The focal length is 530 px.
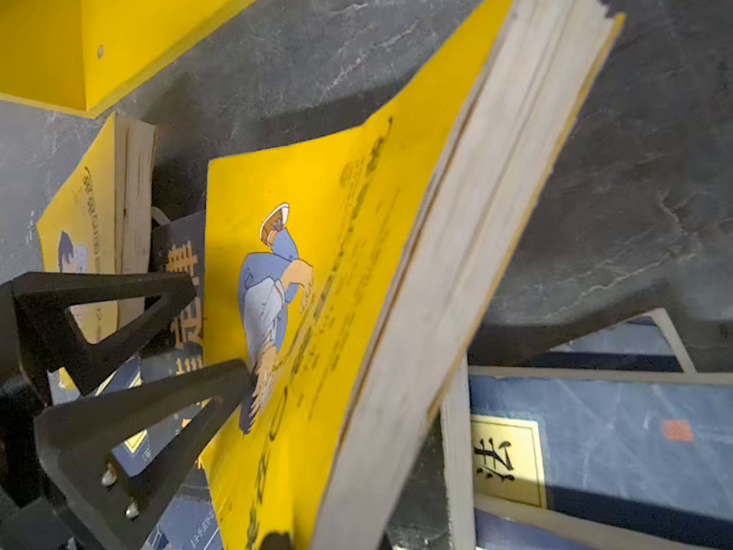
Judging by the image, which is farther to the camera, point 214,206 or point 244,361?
point 214,206

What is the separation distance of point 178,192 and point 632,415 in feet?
0.975

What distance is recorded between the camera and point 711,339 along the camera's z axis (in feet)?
0.577

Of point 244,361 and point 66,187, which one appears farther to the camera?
point 66,187

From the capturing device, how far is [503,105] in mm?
76

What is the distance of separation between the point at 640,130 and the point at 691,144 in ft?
0.052

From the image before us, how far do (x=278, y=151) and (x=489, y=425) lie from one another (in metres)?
0.138

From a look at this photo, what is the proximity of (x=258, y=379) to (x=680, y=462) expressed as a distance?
0.150m

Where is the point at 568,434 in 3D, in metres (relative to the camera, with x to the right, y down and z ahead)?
(0.063, 0.047, 0.175)

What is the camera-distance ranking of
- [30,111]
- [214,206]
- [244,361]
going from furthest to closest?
[30,111] → [214,206] → [244,361]

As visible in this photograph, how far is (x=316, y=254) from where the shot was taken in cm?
20.6

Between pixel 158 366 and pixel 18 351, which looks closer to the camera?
pixel 18 351

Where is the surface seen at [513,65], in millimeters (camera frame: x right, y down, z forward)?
(20, -28, 76)

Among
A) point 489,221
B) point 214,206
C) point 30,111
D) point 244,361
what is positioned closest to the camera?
point 489,221

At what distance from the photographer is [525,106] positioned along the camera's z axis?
3.04 inches

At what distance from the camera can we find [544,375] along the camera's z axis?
0.592 feet

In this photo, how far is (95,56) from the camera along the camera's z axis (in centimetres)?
40.3

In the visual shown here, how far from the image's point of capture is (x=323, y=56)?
0.272 meters

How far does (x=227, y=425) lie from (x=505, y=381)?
12.7 cm

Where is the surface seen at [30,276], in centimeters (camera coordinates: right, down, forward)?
(-15.9, 0.0, 23.5)

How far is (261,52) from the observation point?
0.989 feet

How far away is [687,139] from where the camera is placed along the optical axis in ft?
0.587

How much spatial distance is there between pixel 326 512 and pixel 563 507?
0.418 feet
